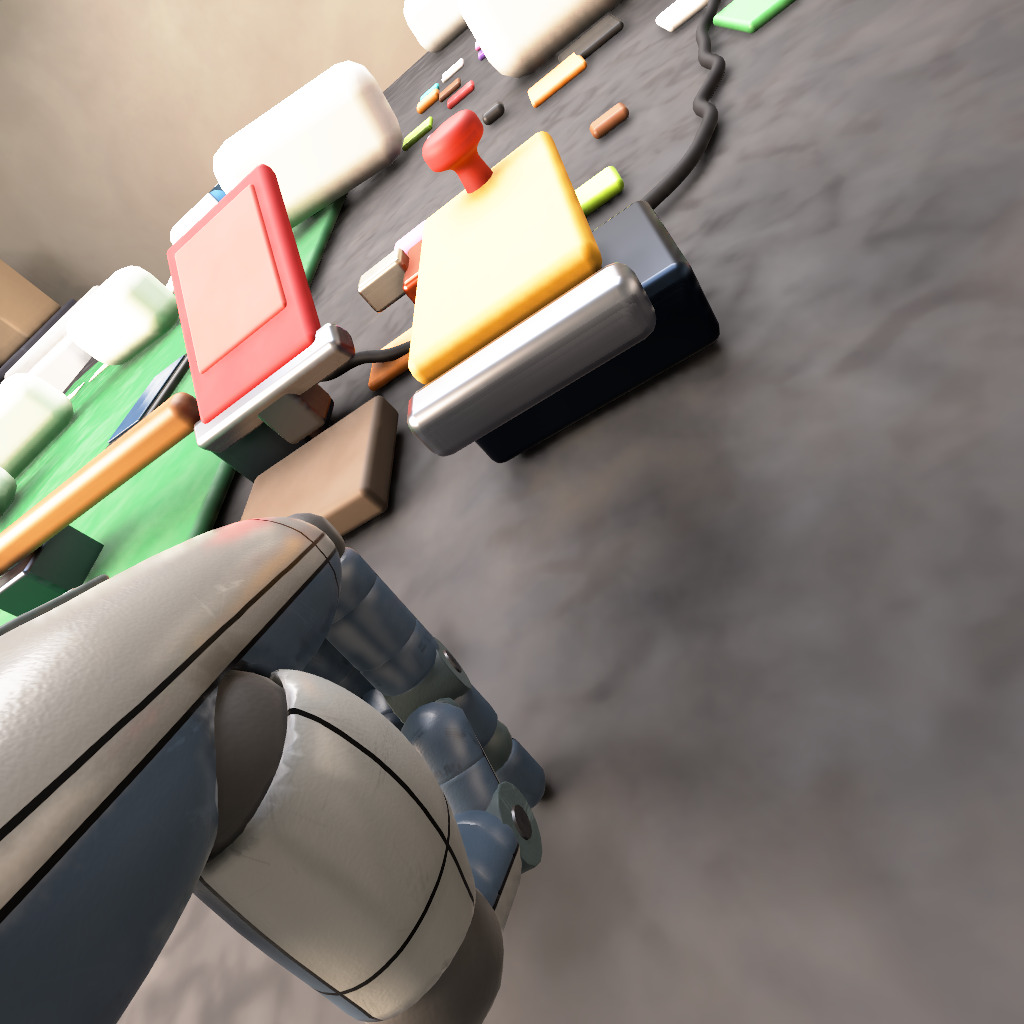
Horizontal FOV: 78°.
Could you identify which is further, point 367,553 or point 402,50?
point 402,50

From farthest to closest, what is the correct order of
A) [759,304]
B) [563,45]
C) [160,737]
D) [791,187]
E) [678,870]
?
1. [563,45]
2. [791,187]
3. [759,304]
4. [678,870]
5. [160,737]

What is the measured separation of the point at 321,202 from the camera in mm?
825

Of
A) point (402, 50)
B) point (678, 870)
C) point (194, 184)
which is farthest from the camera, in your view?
point (194, 184)

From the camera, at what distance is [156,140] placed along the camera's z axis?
2276 millimetres

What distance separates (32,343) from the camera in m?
2.205

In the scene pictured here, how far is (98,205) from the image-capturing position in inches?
94.97

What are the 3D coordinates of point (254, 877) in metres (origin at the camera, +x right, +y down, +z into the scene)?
(-0.029, 0.042, 0.072)

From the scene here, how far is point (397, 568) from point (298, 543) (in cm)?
15.7

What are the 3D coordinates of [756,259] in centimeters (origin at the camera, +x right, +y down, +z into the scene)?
(9.7, -10.0, 24.8)

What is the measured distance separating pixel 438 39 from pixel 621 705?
1523 millimetres

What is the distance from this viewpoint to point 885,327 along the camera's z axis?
0.622 feet

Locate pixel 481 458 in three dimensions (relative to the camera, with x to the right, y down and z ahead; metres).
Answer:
(-0.014, -0.024, 0.279)

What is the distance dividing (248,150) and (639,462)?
78.7 cm

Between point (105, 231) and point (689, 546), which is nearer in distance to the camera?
point (689, 546)

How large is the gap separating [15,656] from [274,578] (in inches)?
1.42

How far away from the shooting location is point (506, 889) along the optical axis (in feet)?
0.355

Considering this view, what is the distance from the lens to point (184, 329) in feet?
1.193

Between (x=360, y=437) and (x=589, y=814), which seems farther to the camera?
(x=360, y=437)

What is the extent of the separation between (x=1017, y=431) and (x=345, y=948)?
6.81 inches

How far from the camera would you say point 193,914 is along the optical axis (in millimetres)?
214

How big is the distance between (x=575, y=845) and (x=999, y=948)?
81 mm

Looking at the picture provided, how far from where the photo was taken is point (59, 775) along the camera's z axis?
0.177 ft
